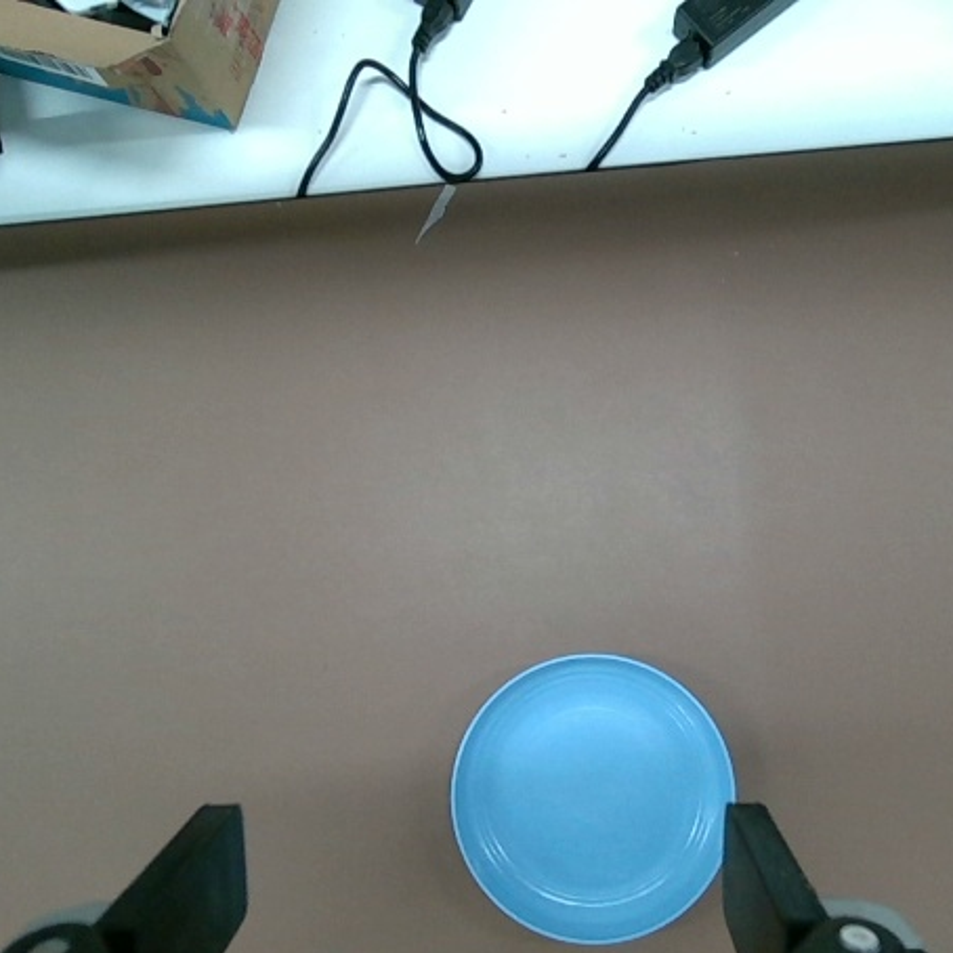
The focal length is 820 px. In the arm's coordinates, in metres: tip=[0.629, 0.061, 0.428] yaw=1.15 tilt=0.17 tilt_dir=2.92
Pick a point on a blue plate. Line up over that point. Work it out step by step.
Blue plate: at (595, 786)
Where the gripper would land: (547, 644)
Error right in the image ≈ 0.032 m
Error up in the image ≈ -0.102 m
Image right, in the arm's axes = (cos(yaw), sin(yaw)) = (cos(1.15), sin(1.15)) = (0.408, 0.913)
Image up, in the arm's axes = (-sin(yaw), cos(yaw)) = (-0.913, 0.408)
Move = error right * image right + error up * image up = 0.032 * (0.408, 0.913) + (-0.102) * (-0.913, 0.408) = (0.106, -0.012) m
New position = tip + move = (0.629, 0.061) + (0.106, -0.012) = (0.735, 0.049) m
Distance to move = sqrt(0.106^2 + (-0.012)^2) = 0.107 m
Lined up before moving (within 0.02 m)? 0.107 >= 0.02, so no
